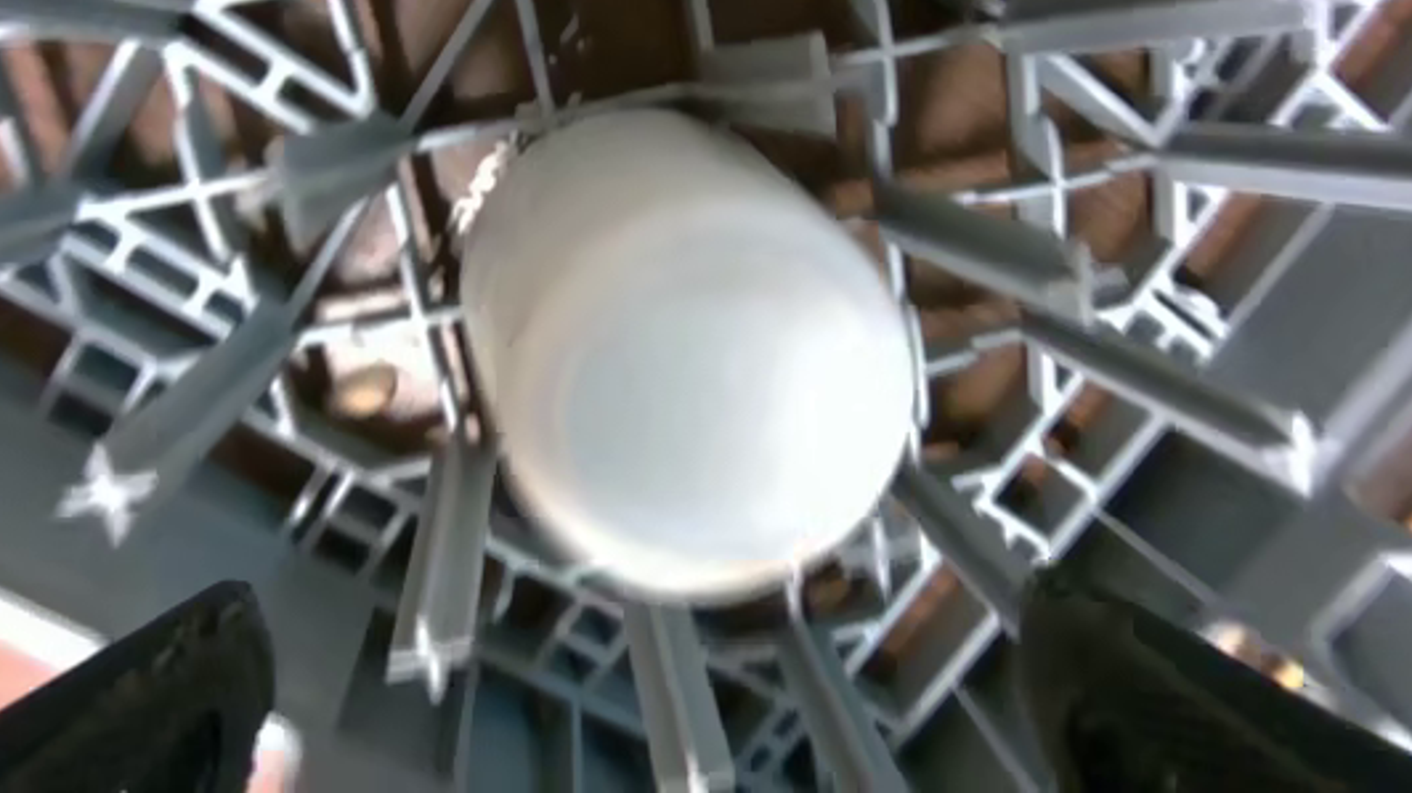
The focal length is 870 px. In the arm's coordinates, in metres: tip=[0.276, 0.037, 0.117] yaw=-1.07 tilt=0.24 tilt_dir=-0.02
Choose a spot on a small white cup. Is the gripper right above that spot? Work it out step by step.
Small white cup: at (688, 356)
Spot straight below the gripper: (604, 536)
Offset right in the image ≈ 0.010 m
Offset up in the image ≈ 0.024 m
Image right, in the arm's axes = (cos(yaw), sin(yaw)) = (cos(-1.07), sin(-1.07)) = (0.480, -0.877)
Image up, in the arm's axes = (-sin(yaw), cos(yaw)) = (0.877, 0.480)
Move = offset right · image right + offset up · image up = 0.010 · (0.480, -0.877) + 0.024 · (0.877, 0.480) = (0.026, 0.003) m
Goal = tip + move = (0.276, 0.037) + (0.026, 0.003) = (0.302, 0.040) m
Length of the move = √(0.026² + 0.003²) = 0.026 m
Lined up (within 0.02 m)? 0.026 ≥ 0.02, so no
